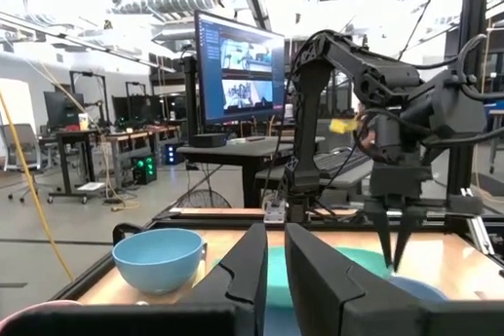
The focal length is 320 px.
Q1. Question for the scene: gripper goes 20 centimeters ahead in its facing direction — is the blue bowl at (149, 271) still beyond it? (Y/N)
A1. Y

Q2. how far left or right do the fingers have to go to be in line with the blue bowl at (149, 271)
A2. left 15.2 centimeters

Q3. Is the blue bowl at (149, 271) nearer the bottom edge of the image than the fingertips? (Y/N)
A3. Y

